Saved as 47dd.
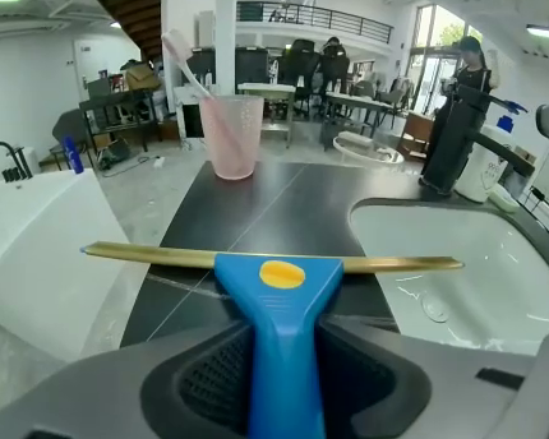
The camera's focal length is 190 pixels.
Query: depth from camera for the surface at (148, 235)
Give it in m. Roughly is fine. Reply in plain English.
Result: From the viewpoint of this photo, the surface at (148, 235) is 1.3 meters away.
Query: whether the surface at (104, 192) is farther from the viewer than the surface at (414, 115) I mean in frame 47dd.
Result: no
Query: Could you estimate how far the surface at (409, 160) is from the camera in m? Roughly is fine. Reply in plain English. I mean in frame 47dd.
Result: The z-distance from the camera to the surface at (409, 160) is 2.9 meters.
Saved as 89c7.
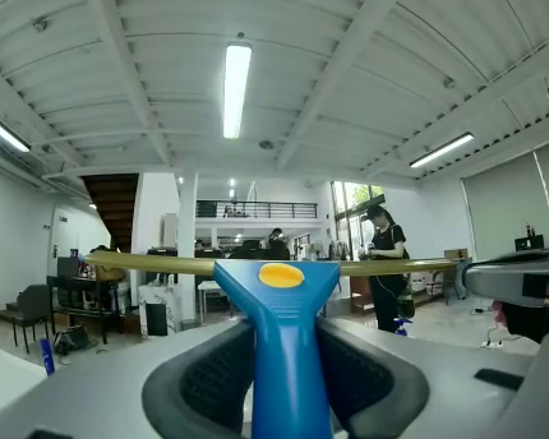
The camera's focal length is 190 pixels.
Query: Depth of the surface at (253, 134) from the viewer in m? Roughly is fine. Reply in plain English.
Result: The distance from the camera to the surface at (253, 134) is 2.9 meters.
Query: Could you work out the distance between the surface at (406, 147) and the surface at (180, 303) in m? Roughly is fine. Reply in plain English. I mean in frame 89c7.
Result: The real-world distance between the surface at (406, 147) and the surface at (180, 303) is approximately 4.7 meters.
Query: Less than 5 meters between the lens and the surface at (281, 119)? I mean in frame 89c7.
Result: yes
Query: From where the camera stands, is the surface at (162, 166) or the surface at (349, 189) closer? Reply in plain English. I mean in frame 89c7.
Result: When the surface at (162, 166) and the surface at (349, 189) are compared by distance to the camera, the closer is the surface at (162, 166).
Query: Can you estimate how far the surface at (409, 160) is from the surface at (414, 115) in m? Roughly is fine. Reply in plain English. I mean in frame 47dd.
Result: The surface at (414, 115) and the surface at (409, 160) sit about 0.8 meters from each other.
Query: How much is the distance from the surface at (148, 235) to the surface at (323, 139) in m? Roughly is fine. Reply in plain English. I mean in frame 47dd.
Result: The straight-line distance between the surface at (148, 235) and the surface at (323, 139) is 2.8 meters.
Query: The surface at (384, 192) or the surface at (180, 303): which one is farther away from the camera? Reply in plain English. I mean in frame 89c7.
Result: Given the surface at (384, 192) and the surface at (180, 303), the farther one from the lens is the surface at (384, 192).
